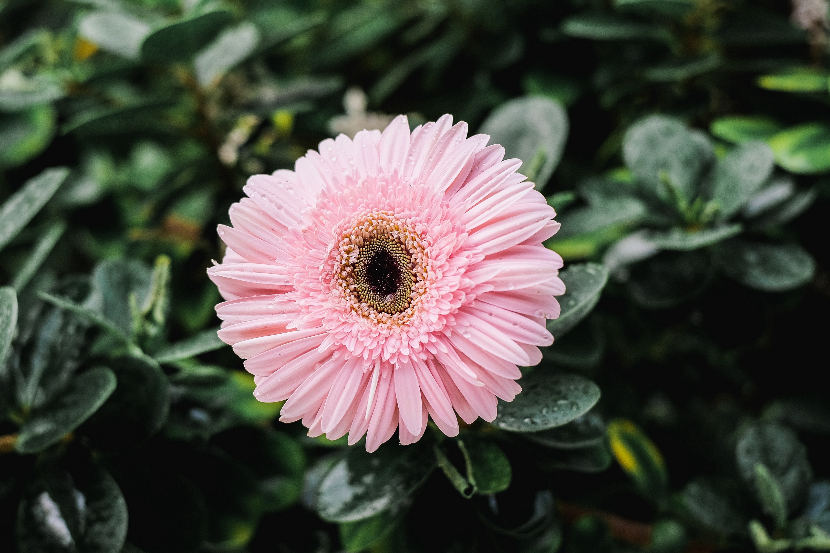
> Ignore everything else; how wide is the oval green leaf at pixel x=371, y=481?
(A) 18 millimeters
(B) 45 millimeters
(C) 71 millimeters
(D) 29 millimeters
A
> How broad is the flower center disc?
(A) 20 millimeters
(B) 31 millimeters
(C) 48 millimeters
A
